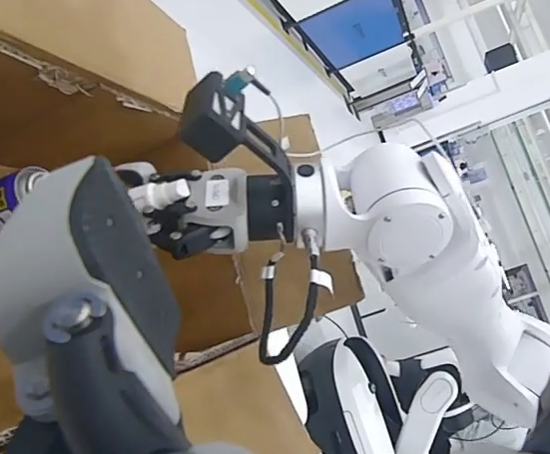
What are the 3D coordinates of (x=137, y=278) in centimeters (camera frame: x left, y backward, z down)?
(2.8, -10.6, 1.0)

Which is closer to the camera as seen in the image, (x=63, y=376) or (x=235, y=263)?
(x=63, y=376)

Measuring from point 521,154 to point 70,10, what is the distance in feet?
24.224

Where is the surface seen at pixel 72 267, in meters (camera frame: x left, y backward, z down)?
(0.035, -0.091, 0.007)

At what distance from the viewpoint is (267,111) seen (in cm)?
330.0

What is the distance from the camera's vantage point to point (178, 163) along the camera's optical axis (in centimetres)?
52.7

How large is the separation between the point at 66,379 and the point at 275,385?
0.409 m

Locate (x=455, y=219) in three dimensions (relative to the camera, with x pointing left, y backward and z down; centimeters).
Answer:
(-14.9, -37.9, -0.6)

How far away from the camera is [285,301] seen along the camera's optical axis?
19.58 inches

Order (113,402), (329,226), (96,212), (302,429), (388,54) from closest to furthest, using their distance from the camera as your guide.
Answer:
(113,402)
(96,212)
(329,226)
(302,429)
(388,54)

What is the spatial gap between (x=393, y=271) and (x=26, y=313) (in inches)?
13.34

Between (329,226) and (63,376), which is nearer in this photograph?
(63,376)

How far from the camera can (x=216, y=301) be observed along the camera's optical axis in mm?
504

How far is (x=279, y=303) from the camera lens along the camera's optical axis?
1.632ft

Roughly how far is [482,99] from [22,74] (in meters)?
6.121

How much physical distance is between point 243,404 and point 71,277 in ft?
1.149

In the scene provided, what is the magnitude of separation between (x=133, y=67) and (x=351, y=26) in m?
4.463

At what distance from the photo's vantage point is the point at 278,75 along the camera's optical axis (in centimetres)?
375.3

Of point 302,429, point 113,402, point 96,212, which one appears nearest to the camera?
point 113,402

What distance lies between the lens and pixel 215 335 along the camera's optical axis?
50.2 cm

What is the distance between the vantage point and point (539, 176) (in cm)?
653.8

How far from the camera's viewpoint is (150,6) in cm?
47.7
